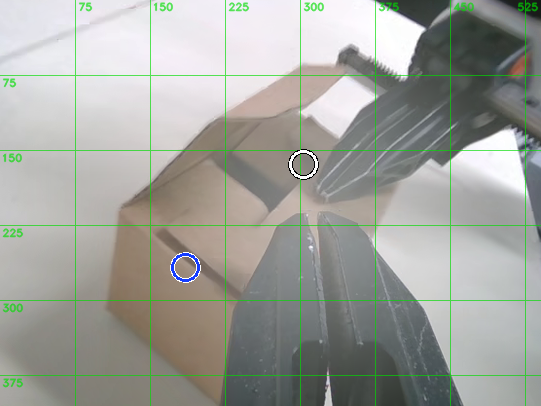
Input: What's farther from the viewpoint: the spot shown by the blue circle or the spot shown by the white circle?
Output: spot shown by the white circle
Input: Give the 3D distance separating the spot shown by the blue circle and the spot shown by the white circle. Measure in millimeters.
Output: 70
